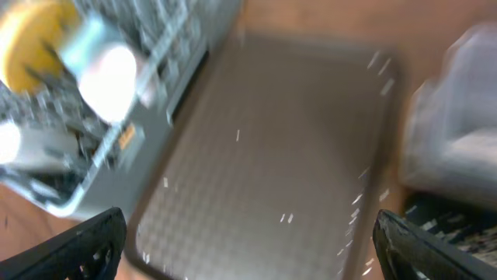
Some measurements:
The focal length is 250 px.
Q1. In the direction the gripper is pointing, how far off is the brown tray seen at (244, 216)? [cm] A rough figure will do. Spell it out.
A1. Eighteen centimetres.

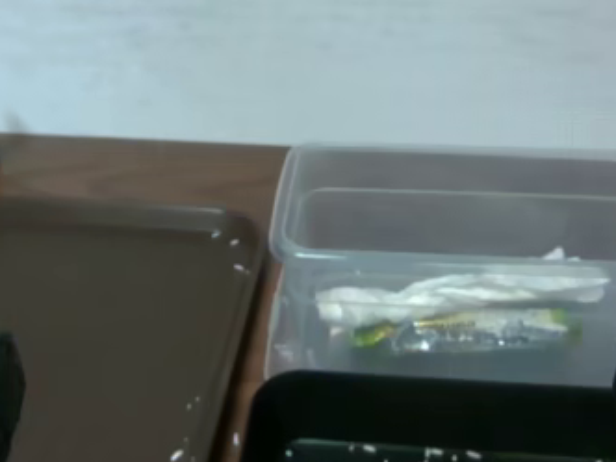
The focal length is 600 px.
Q2. In the direction the gripper is pointing, how far off is the brown tray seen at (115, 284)? [cm] A rough figure will do. Spell it out.
A2. Twenty-eight centimetres.

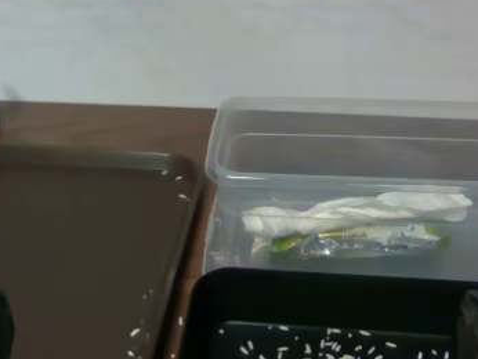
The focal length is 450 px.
Q3. In the direction the gripper is pointing, how far off is the brown tray seen at (54, 224)? [cm] A rough figure will do. Spell it out.
A3. Twenty-six centimetres.

